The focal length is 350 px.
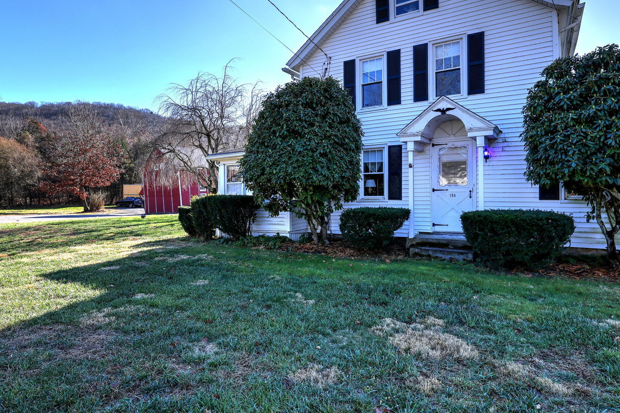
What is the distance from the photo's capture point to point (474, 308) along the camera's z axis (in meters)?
4.32

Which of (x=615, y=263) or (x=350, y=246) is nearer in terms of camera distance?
(x=615, y=263)

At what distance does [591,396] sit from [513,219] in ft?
13.2

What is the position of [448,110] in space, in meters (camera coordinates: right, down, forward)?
(3.09, -2.16, 7.94)

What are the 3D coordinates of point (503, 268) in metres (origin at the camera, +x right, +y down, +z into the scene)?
(3.41, 1.08, 6.45)

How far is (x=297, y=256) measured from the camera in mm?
7893

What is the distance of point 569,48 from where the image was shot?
30.2 feet

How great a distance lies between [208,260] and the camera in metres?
7.37

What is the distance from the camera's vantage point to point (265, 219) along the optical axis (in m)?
10.3

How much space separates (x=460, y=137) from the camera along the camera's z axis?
8.62 m

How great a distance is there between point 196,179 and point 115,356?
44.7 ft

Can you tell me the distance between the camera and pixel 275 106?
27.1 feet

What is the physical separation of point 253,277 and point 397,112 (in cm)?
597

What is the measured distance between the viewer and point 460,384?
2637 millimetres

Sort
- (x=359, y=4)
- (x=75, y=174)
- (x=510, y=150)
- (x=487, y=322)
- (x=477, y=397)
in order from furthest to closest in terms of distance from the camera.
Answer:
(x=75, y=174) → (x=359, y=4) → (x=510, y=150) → (x=487, y=322) → (x=477, y=397)

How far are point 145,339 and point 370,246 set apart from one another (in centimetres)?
542

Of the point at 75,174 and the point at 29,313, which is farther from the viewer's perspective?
the point at 75,174

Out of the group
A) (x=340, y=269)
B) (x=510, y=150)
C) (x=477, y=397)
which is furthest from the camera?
(x=510, y=150)

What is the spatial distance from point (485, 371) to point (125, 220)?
18524 mm

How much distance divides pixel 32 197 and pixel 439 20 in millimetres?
43899

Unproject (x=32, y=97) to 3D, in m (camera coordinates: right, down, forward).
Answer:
(-41.08, -16.17, 49.69)

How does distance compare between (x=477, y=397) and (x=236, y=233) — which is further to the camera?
(x=236, y=233)

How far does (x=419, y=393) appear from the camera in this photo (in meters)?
2.50
